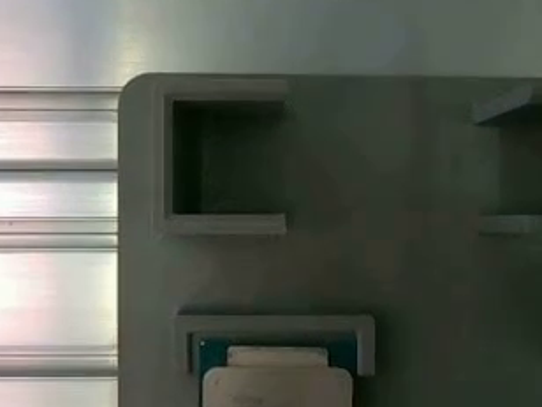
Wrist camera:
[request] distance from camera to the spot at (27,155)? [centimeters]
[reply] 21.3 cm
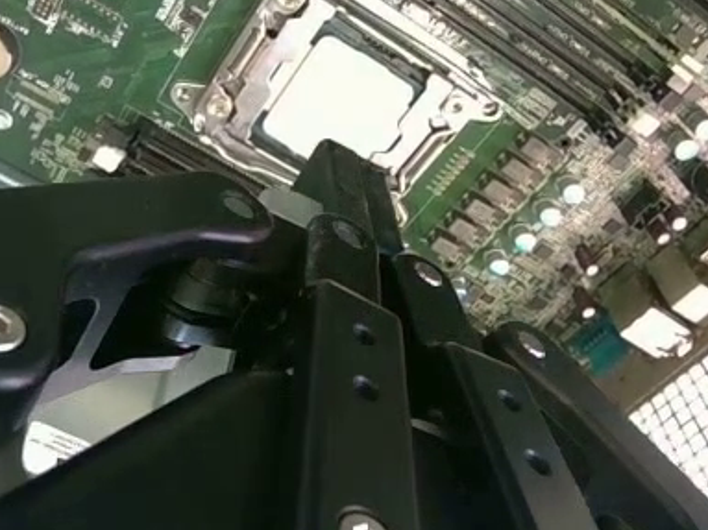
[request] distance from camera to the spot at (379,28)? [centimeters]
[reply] 24.3 cm
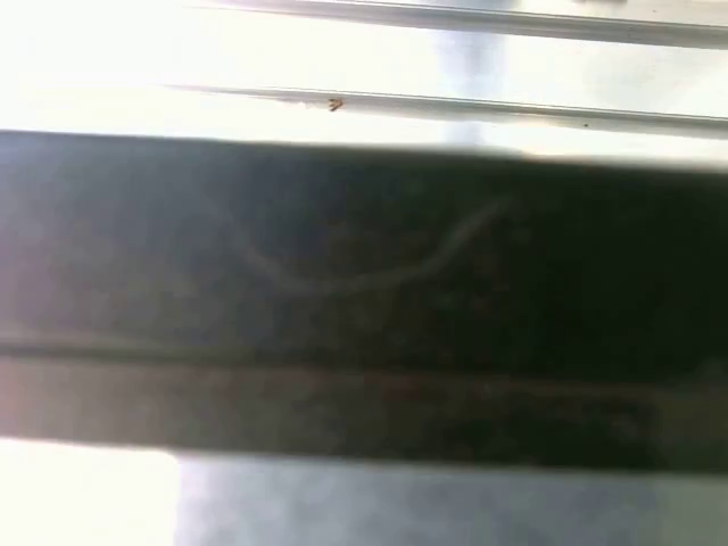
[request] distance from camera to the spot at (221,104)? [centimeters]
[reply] 19.5 cm
